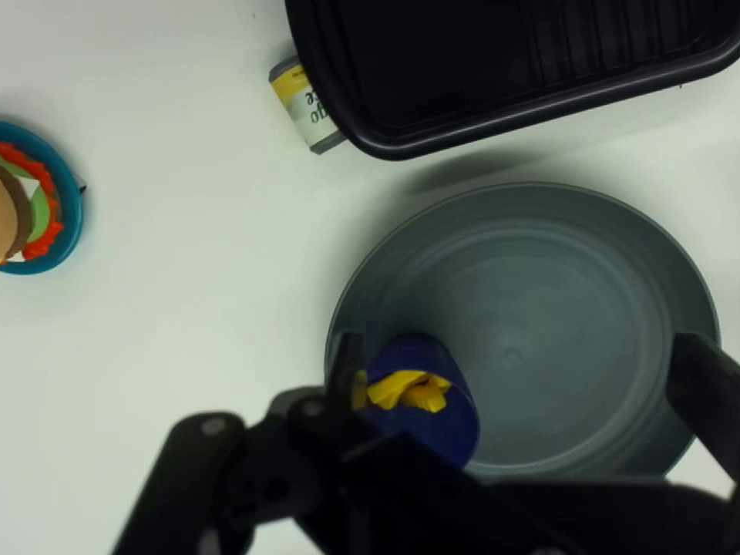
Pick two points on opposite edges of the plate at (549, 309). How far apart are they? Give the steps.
Actual size ~ 23.7 cm
Opposite edges: (404, 222), (690, 444)
Apparent size = sqrt((690 - 404)**2 + (444 - 222)**2) = 362 px
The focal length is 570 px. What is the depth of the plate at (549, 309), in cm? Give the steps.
Depth = focal length * actual size / apparent size = 570 * 23.7 / 362 = 37.3 cm
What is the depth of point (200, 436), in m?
0.10
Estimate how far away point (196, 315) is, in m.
0.39
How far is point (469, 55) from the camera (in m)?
0.33
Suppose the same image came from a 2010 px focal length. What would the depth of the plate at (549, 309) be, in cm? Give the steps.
Depth = focal length * actual size / apparent size = 2010 * 23.7 / 362 = 131.6 cm
